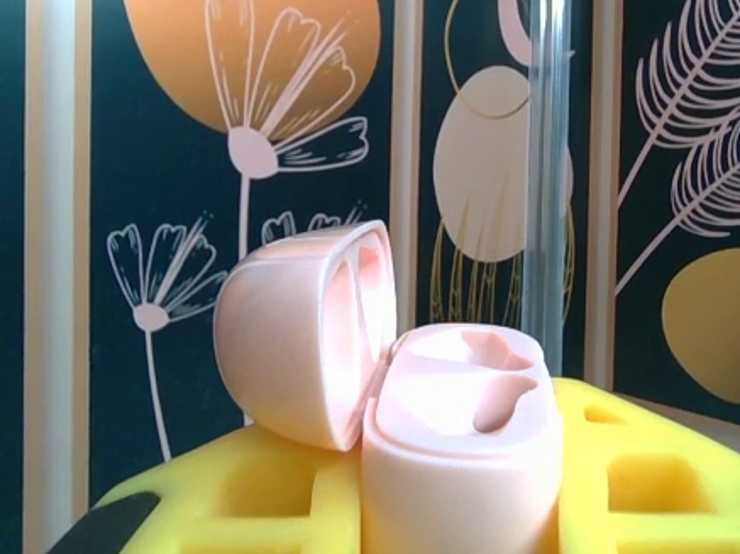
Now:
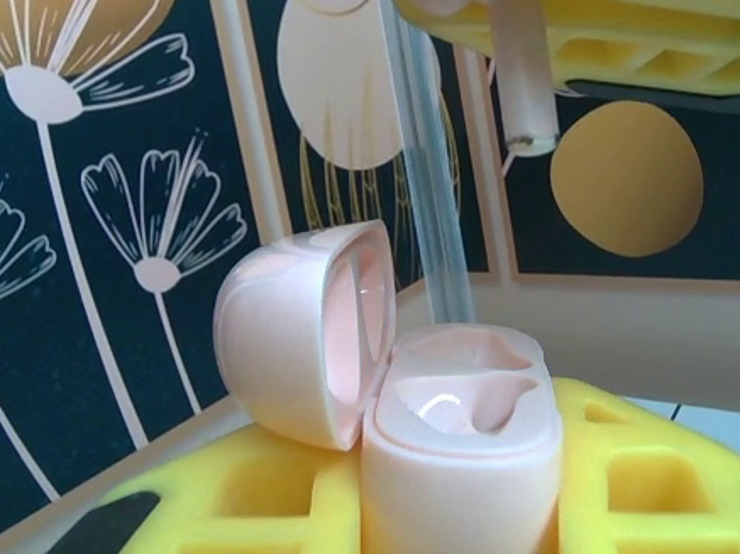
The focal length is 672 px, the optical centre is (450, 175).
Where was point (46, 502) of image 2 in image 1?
hidden
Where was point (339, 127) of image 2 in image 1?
[473, 220]
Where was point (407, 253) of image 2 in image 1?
hidden
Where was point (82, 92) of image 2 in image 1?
[280, 155]
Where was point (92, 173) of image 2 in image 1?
[272, 225]
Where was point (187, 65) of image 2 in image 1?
[363, 144]
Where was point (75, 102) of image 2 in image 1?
[273, 163]
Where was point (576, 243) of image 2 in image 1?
[677, 375]
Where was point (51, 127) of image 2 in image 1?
[251, 181]
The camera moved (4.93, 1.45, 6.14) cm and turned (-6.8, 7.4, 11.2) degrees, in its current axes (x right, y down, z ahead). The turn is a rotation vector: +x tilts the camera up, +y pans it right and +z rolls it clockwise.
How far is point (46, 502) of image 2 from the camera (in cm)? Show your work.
In image 1: hidden, so can't triangulate
Estimated depth: about 49.0 cm
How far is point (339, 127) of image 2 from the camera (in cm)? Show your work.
In image 1: (473, 220)
Lens distortion: small
With the camera's turn undone = (473, 220) rotated by (6.8, -7.4, -11.2) degrees = (387, 144)
Shift in x = 387 - 339 = 48 px
Pixels from centre = 387 - 450 = -63 px
Depth = (focal length * move right - pixels from centre * move ahead) / shift = (672 * 4.93 - (-63) * 6.14) / 48 = (3312.96 - (-386.82)) / 48 = 3699.78 / 48 = 77.1 cm
